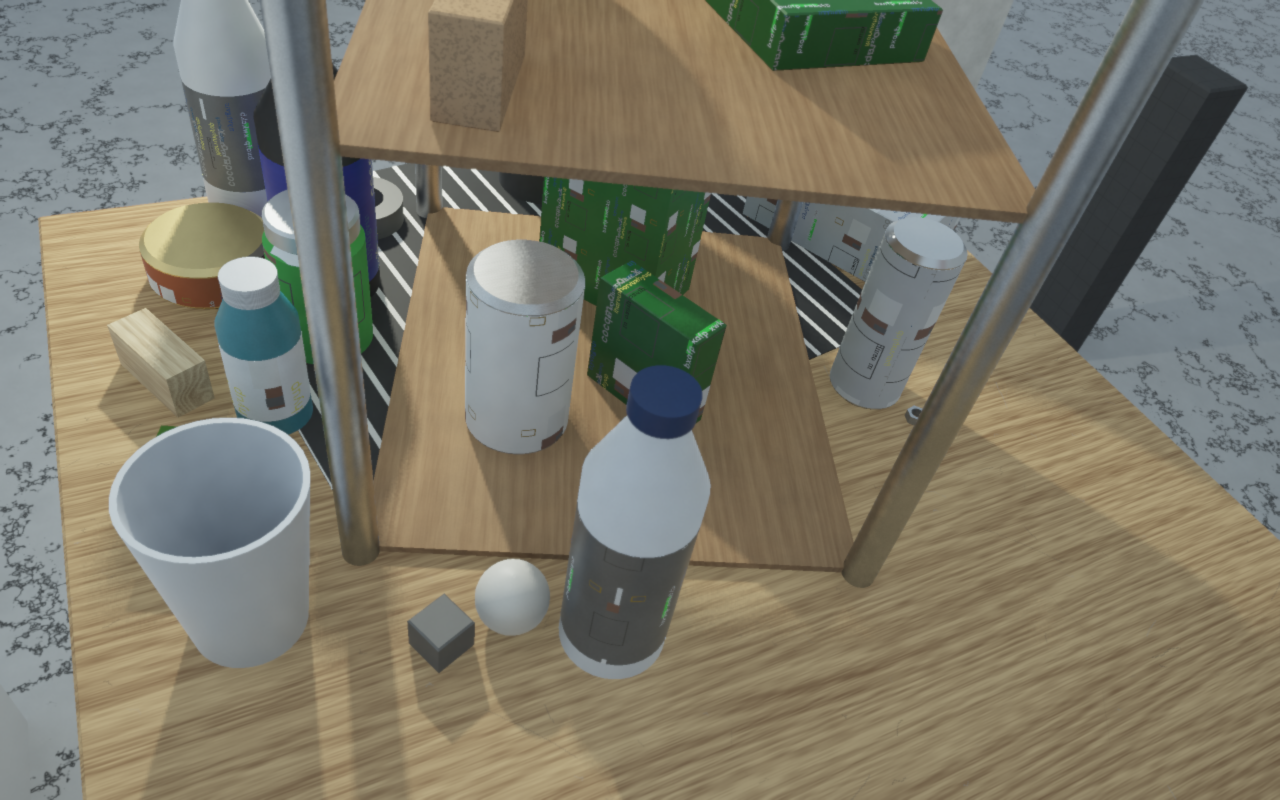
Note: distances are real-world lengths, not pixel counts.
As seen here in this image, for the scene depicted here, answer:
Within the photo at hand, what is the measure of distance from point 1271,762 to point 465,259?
0.605 m

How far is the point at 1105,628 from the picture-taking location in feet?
1.840

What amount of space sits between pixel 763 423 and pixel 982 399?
7.15 inches

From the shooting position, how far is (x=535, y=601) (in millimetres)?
481

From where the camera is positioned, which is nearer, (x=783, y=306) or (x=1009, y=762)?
(x=1009, y=762)

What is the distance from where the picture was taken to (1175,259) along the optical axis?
2.202 meters

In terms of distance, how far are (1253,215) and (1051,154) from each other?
1.727 ft

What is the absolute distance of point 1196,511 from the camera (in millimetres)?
641

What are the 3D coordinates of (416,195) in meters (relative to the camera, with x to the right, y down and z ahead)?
(-0.178, -0.163, 0.740)

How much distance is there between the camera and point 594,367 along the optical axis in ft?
2.066

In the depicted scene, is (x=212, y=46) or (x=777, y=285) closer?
(x=212, y=46)

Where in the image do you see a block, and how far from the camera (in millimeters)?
(161, 362), 559 millimeters

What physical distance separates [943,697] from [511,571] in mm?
248

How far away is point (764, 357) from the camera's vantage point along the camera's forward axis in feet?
2.232

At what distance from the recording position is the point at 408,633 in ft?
1.580

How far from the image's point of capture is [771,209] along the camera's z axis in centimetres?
79.5

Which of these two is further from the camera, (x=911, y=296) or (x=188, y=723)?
(x=911, y=296)

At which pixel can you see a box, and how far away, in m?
(649,332), 0.573 m

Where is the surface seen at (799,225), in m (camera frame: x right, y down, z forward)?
(0.135, -0.147, 0.785)
